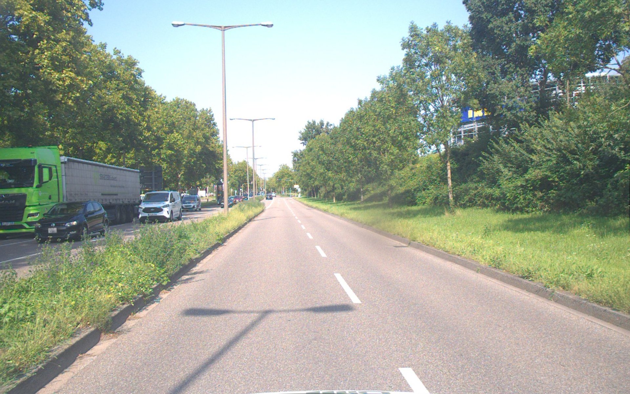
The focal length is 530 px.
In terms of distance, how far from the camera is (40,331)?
16.3 ft

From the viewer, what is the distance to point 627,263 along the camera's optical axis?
9.78 meters

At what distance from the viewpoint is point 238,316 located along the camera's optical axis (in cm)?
692

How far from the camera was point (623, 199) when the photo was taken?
1680 cm

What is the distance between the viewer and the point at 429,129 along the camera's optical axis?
26.2 m

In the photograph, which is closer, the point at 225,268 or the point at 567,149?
the point at 225,268

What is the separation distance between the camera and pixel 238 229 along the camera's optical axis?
23.4 meters

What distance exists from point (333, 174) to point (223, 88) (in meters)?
41.1

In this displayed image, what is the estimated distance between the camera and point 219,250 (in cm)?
1531

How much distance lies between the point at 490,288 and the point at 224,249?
346 inches

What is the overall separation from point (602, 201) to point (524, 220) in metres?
2.98

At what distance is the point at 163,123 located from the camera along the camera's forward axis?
53.5 meters

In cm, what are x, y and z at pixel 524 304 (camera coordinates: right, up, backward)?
(302, -156, -782)

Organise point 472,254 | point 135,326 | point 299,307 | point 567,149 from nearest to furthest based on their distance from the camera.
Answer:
point 135,326, point 299,307, point 472,254, point 567,149

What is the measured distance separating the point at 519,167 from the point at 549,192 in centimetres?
632

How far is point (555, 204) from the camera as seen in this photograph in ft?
64.9

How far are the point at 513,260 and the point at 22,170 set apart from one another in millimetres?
22165

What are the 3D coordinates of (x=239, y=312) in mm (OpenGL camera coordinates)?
(-1094, -1524, -7161)

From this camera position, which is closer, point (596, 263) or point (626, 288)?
point (626, 288)

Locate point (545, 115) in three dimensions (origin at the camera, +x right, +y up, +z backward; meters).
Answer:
(12.29, 4.05, -28.86)

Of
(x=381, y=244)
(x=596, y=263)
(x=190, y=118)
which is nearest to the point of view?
(x=596, y=263)

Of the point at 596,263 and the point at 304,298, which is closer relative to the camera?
the point at 304,298

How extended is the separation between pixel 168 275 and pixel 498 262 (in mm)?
6351
